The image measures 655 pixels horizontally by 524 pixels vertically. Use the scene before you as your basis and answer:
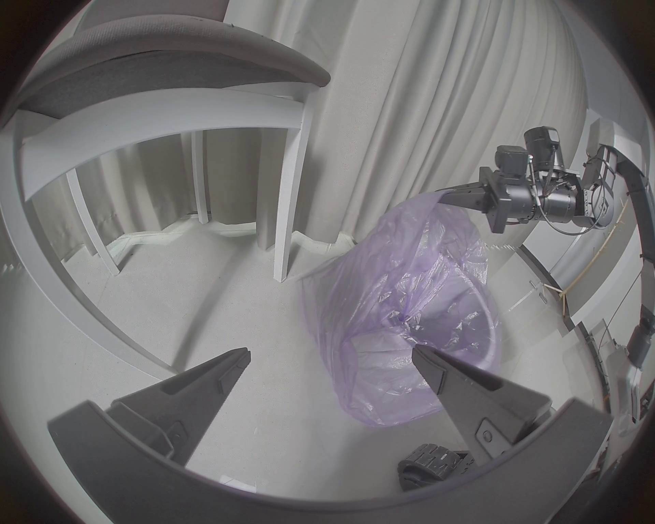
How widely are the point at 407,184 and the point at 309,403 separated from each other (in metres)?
0.593

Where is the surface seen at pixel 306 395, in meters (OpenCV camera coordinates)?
(-0.039, 0.246, 0.278)

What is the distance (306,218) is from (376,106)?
362mm

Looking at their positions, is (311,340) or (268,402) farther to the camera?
(311,340)

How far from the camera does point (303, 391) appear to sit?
0.282 meters

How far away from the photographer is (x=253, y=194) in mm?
495

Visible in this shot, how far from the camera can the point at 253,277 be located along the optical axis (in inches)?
17.49

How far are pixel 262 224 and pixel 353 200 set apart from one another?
0.983 feet

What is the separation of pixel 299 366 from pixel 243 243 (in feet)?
1.292

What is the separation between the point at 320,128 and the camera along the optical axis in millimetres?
381

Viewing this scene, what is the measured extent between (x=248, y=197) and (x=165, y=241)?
31.5 cm

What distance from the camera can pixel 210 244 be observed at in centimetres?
48.7

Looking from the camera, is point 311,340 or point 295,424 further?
point 311,340

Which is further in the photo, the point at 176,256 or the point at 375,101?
the point at 176,256

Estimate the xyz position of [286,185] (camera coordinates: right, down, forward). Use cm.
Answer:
(-7.1, -13.3, 28.6)

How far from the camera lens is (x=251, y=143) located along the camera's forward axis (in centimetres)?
38.8

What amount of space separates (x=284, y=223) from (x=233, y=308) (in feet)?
0.745

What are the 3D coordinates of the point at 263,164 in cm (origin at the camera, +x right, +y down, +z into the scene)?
(-14.3, -21.9, 35.1)

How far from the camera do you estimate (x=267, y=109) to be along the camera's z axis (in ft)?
0.537

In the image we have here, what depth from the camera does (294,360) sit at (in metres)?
0.323

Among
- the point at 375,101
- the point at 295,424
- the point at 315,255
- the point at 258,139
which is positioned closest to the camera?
the point at 295,424

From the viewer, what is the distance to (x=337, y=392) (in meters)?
0.286

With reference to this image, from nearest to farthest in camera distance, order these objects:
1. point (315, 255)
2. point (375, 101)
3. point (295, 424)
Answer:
point (295, 424), point (375, 101), point (315, 255)
